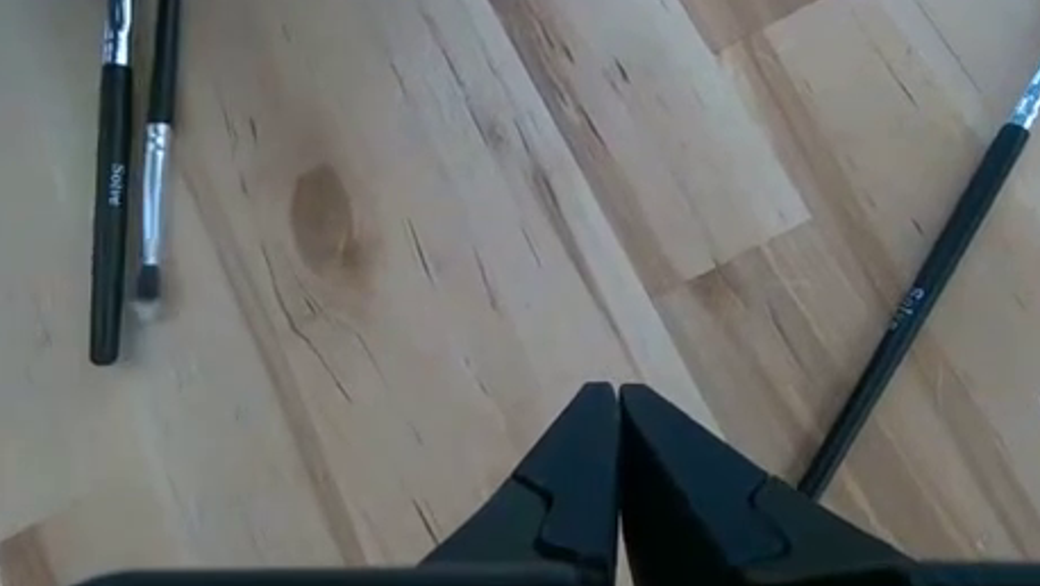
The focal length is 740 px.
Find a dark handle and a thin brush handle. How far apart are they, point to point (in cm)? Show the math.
Dark handle: at (116, 91), depth ≈ 20.4 cm
Thin brush handle: at (988, 178), depth ≈ 16.9 cm
Offset in the image plane ≈ 22.4 cm
Depth offset = 20.4 - 16.9 = 3.5 cm
Distance = √(offset in the image plane² + depth offset²) = √(22.4² + 3.5²) = 22.7 cm
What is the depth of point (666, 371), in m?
0.172
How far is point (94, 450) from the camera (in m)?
0.186
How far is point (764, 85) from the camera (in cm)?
18.4
